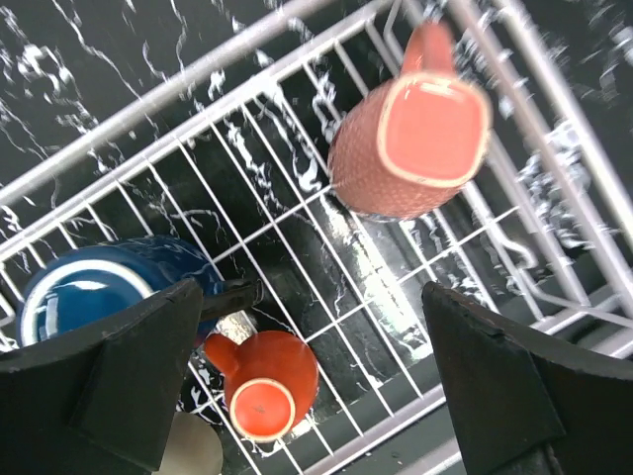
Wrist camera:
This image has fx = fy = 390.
Along the viewing direction, how far away is the salmon-pink cup at 271,371? 229 mm
How far is the blue mug from where the fingertips are? 117 mm
Test item: indicate whether the salmon-pink cup at 271,371 is located left or right of the gripper. left
